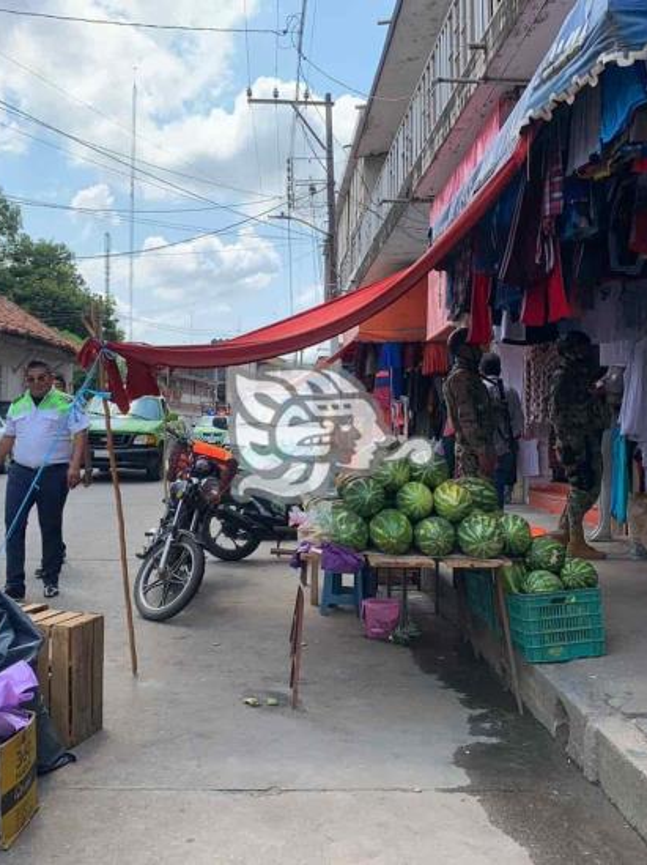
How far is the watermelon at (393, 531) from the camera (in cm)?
463.7
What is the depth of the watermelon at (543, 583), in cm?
452.7
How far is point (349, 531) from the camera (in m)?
4.664
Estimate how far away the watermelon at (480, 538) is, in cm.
460.2
